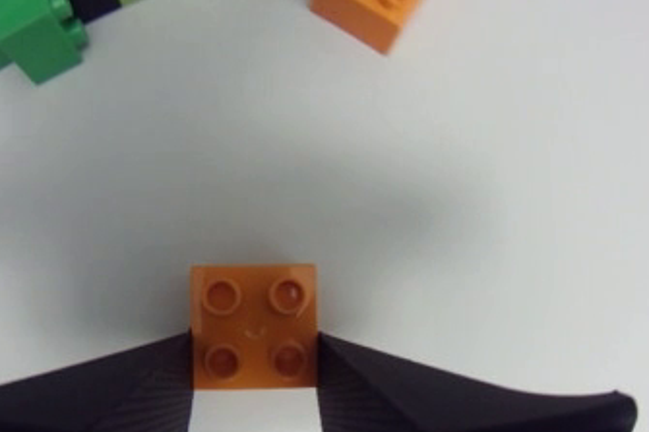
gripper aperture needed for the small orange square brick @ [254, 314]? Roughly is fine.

approximately 3 cm

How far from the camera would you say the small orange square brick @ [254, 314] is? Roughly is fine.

approximately 11 cm

